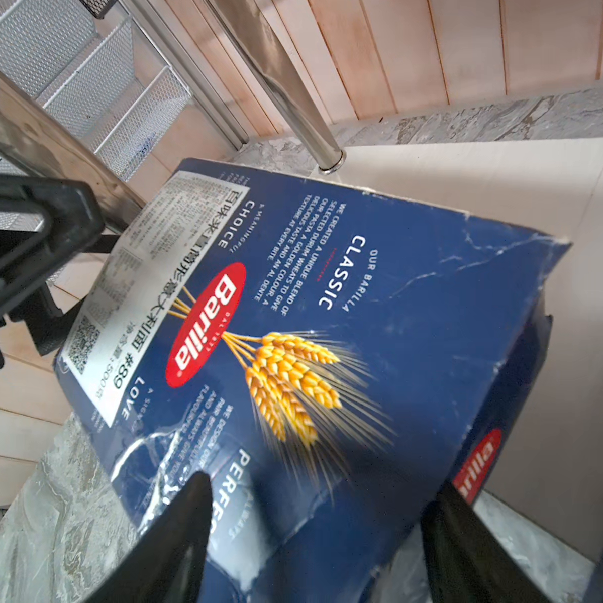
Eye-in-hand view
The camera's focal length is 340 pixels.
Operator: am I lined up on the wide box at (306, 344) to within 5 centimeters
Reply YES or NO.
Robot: YES
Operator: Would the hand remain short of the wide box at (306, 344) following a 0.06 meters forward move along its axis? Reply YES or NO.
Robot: NO
